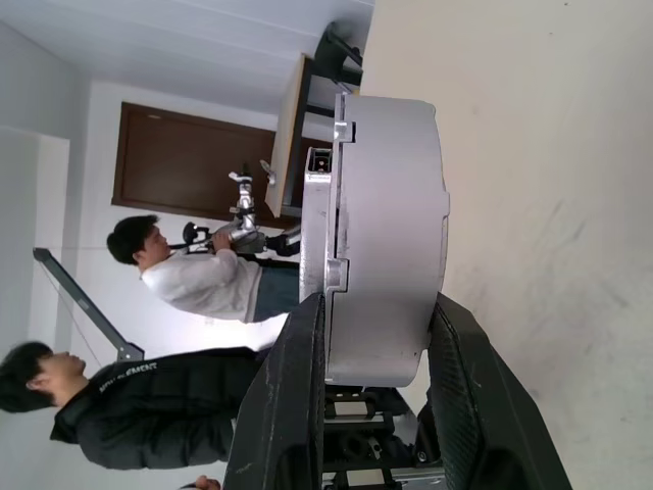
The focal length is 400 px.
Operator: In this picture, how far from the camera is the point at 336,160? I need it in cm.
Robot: 9.1 centimetres
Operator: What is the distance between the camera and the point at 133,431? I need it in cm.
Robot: 92.0 centimetres
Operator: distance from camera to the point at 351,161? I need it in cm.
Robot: 9.2 centimetres
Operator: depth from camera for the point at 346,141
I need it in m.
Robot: 0.094 metres
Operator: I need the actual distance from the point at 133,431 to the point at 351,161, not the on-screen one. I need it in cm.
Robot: 104.2 centimetres
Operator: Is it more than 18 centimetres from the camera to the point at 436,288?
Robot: No
